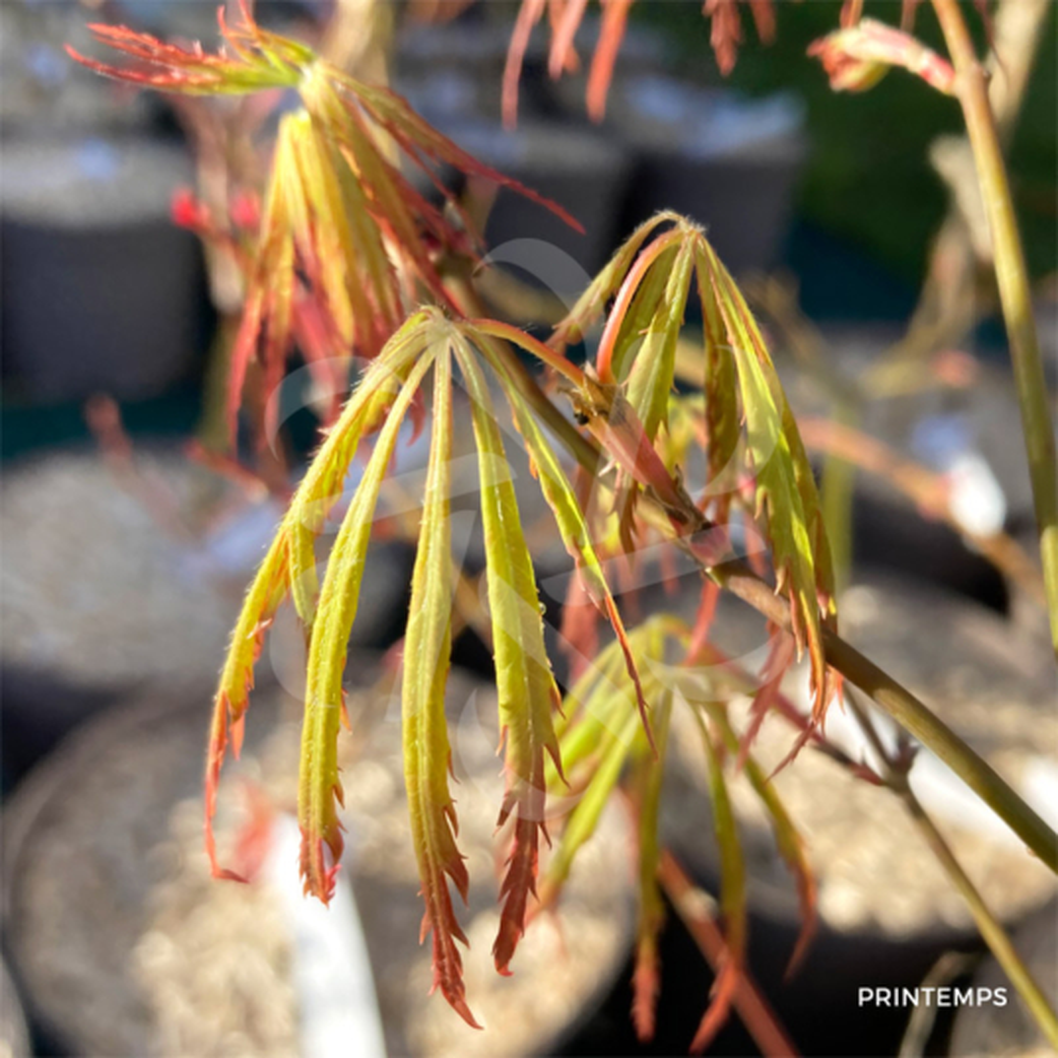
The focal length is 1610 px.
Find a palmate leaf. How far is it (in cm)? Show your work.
Pixel: (426, 623)
Opposite edges: (426, 310), (450, 1001)
Span in the image = sqrt((450 - 426)^2 + (1001 - 310)^2) = 691 px
Real span ≈ 5.5 cm
Depth = focal length * real span / span in the image = 1610 * 5.5 / 691 = 12.8 cm
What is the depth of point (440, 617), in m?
0.127
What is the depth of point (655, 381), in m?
0.131
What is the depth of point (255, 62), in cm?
14.8
